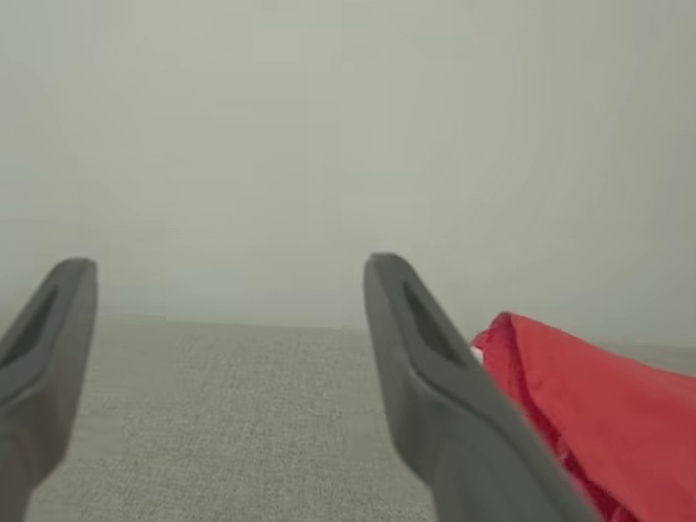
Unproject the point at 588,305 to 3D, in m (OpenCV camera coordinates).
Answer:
(0.189, 0.035, 0.557)

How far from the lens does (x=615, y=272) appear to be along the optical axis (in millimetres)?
547

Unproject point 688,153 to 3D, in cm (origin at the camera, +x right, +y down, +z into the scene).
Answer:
(24.3, -7.8, 51.2)

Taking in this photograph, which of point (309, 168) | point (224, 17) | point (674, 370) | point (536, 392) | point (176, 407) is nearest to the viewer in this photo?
point (536, 392)

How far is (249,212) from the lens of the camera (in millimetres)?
532

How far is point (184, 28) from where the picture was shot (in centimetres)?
47.8

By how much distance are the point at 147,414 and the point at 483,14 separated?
350 mm

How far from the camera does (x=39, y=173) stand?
20.51 inches

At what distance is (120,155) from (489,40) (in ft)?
0.95

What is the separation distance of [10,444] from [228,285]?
1.597 feet

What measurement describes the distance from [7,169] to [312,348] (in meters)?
0.32

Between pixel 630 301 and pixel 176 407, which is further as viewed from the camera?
pixel 630 301

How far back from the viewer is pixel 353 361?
1.253 feet

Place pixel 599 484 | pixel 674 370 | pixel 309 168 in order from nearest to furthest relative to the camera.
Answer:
pixel 599 484, pixel 674 370, pixel 309 168

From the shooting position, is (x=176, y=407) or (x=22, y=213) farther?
(x=22, y=213)

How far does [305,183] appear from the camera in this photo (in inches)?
20.59

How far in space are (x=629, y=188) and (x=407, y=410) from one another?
0.48 meters

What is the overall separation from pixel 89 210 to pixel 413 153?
0.877ft

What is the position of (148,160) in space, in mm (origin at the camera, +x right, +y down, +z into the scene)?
(-158, -82, 517)

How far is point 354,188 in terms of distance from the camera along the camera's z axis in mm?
524

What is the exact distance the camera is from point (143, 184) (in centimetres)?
52.4

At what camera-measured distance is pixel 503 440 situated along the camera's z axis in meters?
0.08

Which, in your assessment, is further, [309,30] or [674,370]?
[309,30]
